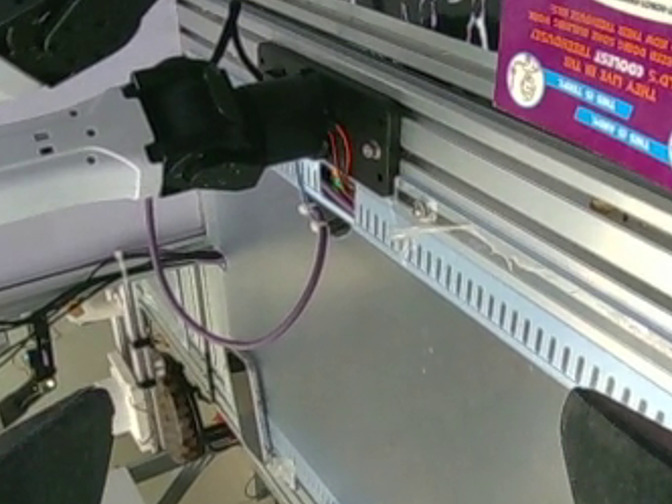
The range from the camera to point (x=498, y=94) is 360 millimetres.
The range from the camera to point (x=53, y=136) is 499 millimetres.
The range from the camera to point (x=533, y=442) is 494 millimetres.
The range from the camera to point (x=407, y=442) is 648 millimetres.
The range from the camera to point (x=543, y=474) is 494 millimetres.
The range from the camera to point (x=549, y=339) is 456 millimetres.
